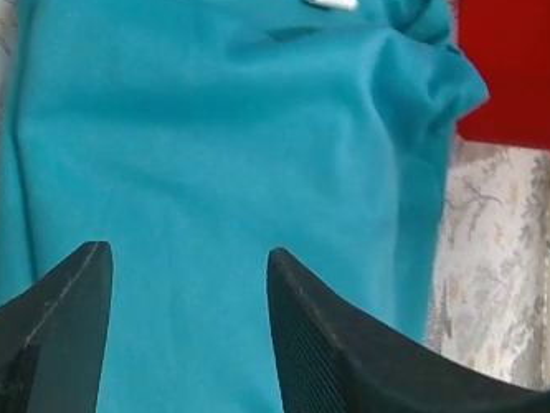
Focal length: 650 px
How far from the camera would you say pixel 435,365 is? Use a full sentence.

Along the camera's viewing axis, pixel 435,365 is 8.4 centimetres out.

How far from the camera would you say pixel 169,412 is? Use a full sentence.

Along the camera's viewing axis, pixel 169,412 is 24.9 centimetres out.

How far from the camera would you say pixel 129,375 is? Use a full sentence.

Along the camera's viewing axis, pixel 129,375 is 23.2 centimetres out.

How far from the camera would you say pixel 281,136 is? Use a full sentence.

Along the camera's viewing axis, pixel 281,136 is 26.2 centimetres out.

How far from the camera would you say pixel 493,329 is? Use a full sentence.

Along the camera's viewing axis, pixel 493,329 is 54.9 centimetres out.

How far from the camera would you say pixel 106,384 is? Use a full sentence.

Along the camera's viewing axis, pixel 106,384 is 22.2 centimetres out.

